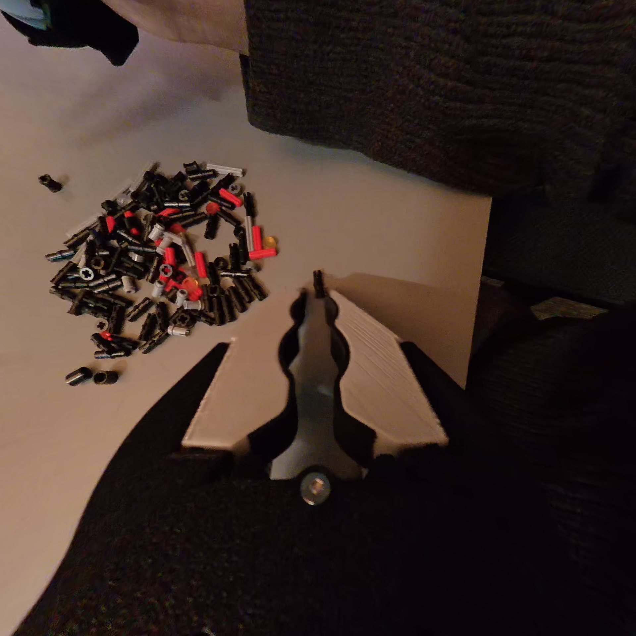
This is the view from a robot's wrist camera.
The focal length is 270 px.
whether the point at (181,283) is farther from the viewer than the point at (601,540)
yes
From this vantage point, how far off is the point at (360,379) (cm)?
8.1 cm
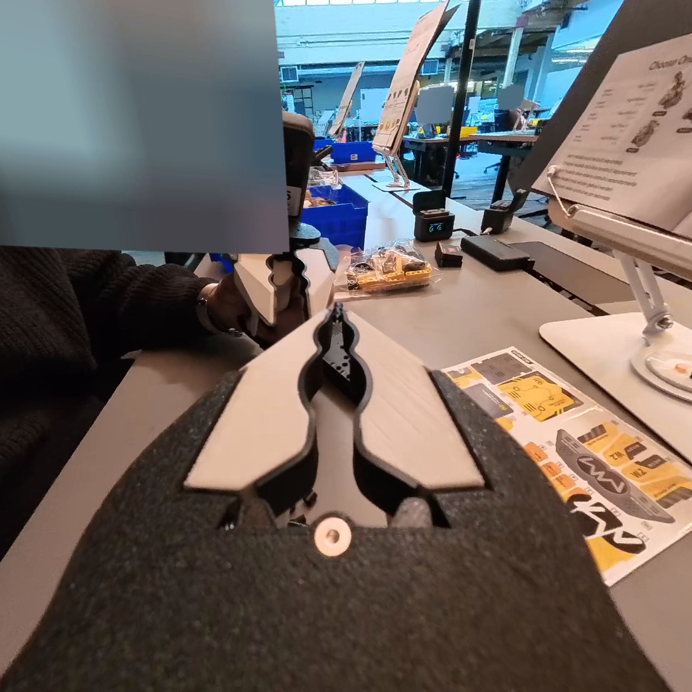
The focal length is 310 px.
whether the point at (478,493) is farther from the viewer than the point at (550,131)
no
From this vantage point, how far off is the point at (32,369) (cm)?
24.9 cm
